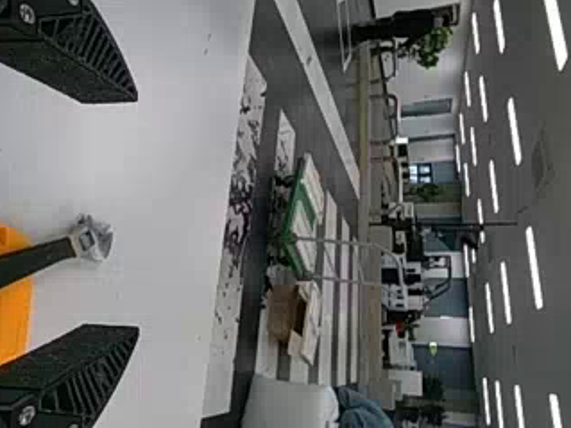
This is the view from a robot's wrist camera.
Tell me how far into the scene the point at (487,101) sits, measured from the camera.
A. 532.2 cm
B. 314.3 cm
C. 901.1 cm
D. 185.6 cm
C
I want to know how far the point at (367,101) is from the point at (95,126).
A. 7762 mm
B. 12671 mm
A
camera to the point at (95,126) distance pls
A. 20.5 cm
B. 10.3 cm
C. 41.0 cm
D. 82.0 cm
C
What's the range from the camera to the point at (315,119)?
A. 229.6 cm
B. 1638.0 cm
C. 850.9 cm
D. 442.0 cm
D
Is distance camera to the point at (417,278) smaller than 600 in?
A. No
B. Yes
B
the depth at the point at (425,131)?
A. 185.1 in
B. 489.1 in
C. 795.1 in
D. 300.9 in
B
